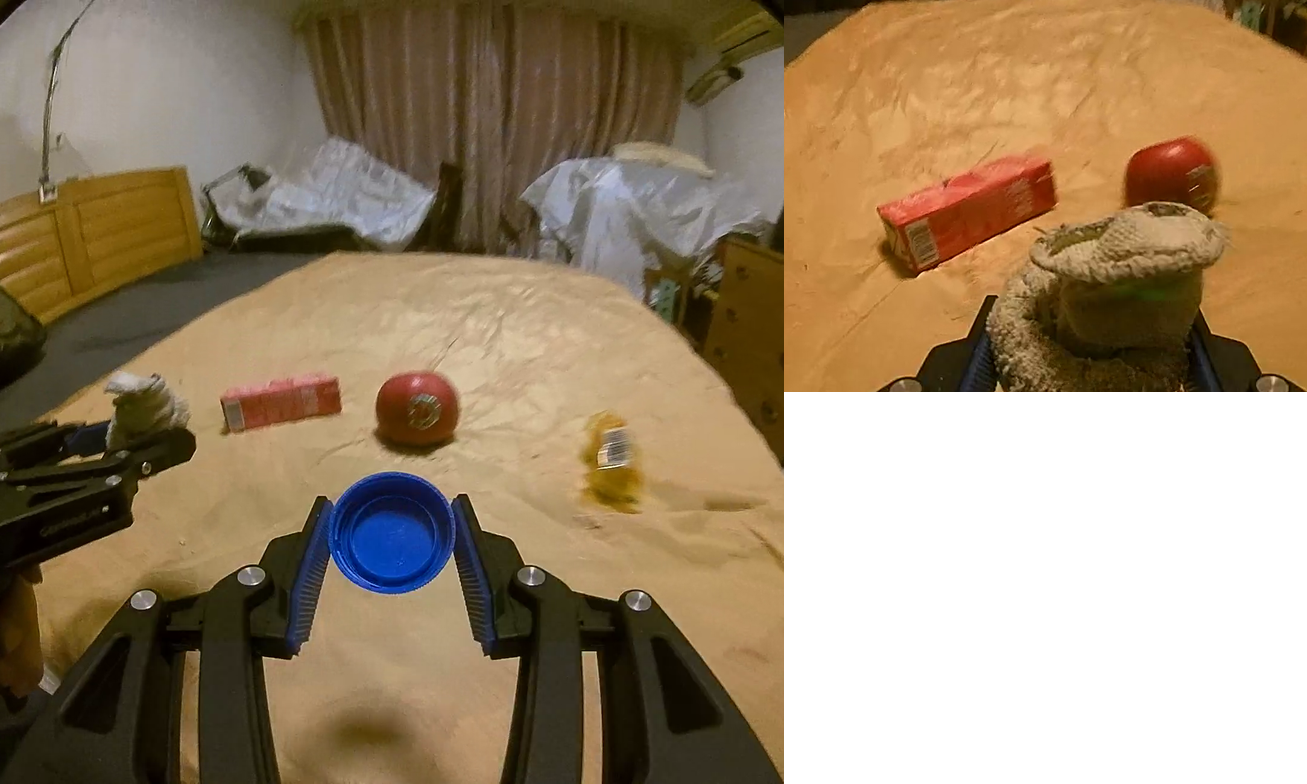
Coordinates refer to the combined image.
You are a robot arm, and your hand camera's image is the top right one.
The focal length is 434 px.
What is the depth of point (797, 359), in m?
0.206
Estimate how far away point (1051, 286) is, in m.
0.106
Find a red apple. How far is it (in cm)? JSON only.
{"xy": [1175, 174], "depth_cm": 30.3}
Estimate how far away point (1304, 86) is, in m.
0.657
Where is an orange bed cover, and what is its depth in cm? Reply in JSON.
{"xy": [804, 301], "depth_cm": 24.2}
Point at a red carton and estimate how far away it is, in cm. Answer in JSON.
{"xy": [966, 209], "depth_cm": 28.8}
